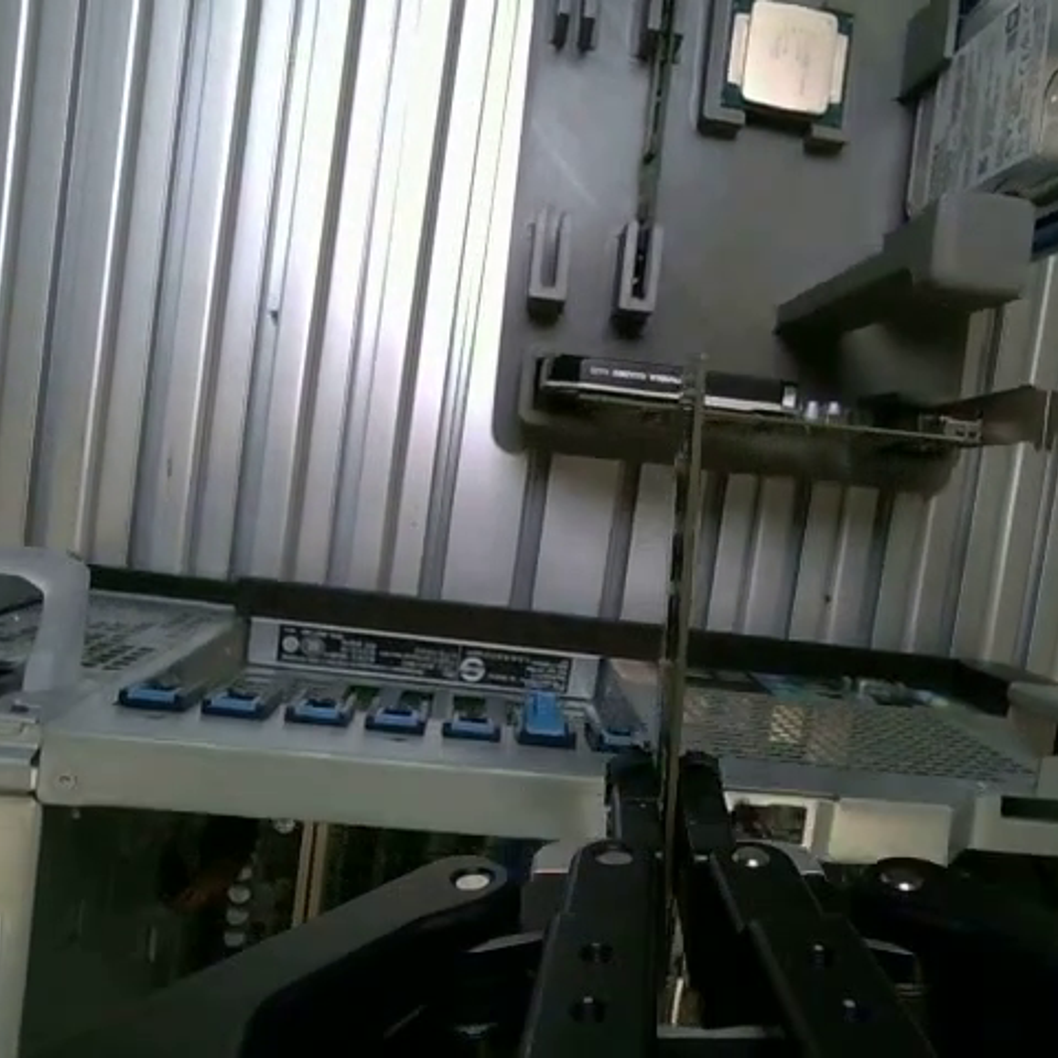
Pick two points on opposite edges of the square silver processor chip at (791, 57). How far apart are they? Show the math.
Physical size ≈ 4.9 cm
Opposite edges: (730, 51), (846, 64)
Apparent size = √((846 - 730)² + (64 - 51)²) = 117 px
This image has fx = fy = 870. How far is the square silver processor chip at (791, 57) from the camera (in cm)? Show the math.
Distance = focal length · physical size / apparent size = 870 · 4.9 / 117 = 36.4 cm
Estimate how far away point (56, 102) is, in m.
0.334
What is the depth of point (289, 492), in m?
0.356
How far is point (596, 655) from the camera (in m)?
0.365
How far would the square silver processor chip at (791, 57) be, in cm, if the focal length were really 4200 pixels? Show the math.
Distance = focal length · physical size / apparent size = 4200 · 4.9 / 117 = 175.9 cm
